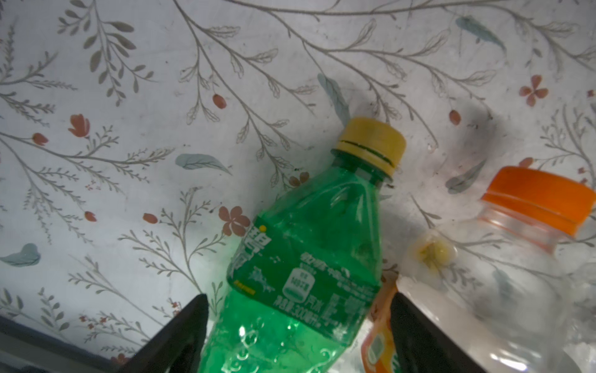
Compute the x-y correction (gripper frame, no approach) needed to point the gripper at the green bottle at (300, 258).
0.2 cm to the right, 2.0 cm up
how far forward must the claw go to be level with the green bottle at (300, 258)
about 0.8 cm
